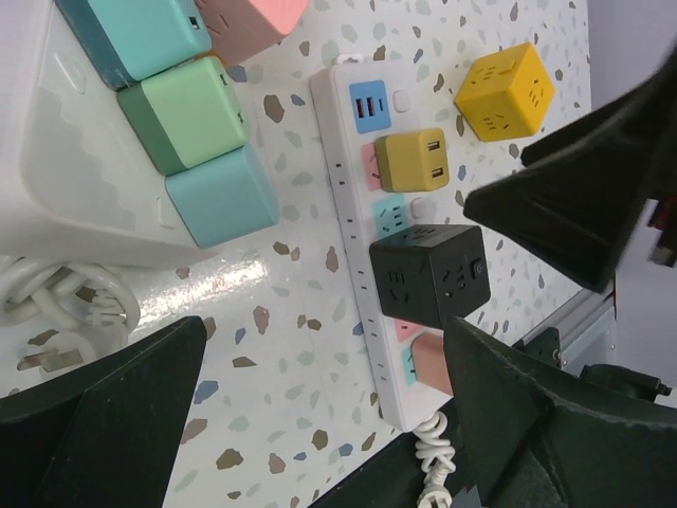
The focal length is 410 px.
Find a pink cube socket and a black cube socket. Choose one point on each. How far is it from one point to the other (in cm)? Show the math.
Pink cube socket: pixel (243, 26), depth: about 19.2 cm
Black cube socket: pixel (431, 274), depth: about 26.7 cm
Offset across the image: about 15.8 cm
Depth offset = 26.7 - 19.2 = 7.5 cm
Straight-line distance = sqrt(offset across the image^2 + depth offset^2) = sqrt(15.8^2 + 7.5^2) = 17.5 cm
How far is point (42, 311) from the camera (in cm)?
19.5
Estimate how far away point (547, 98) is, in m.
0.384
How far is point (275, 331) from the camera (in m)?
0.302
